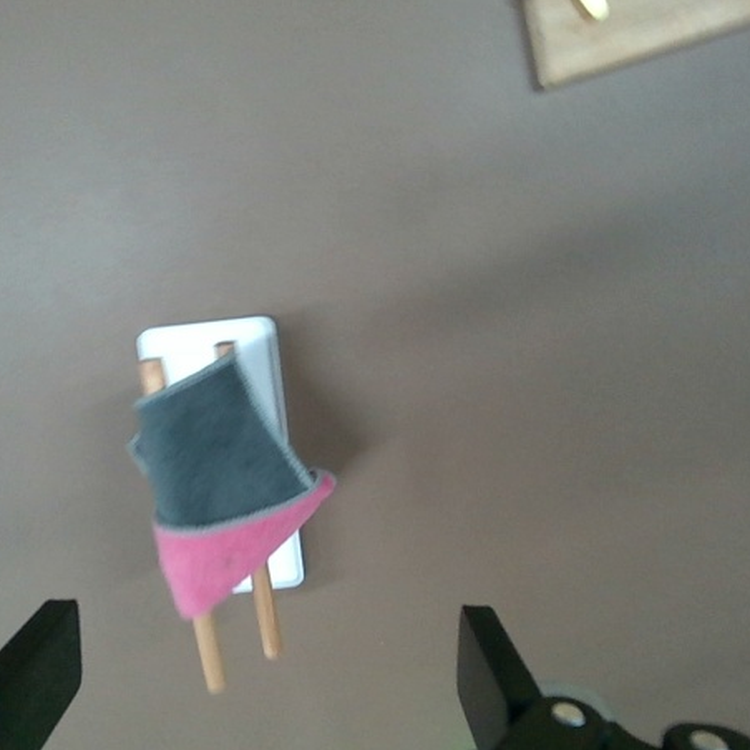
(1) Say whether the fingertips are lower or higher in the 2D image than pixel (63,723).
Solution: Higher
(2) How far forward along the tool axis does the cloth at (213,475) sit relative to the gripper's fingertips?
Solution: Roughly 24.8 cm
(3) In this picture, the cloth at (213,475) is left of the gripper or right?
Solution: Left
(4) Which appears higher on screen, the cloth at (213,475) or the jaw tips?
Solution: The cloth at (213,475)
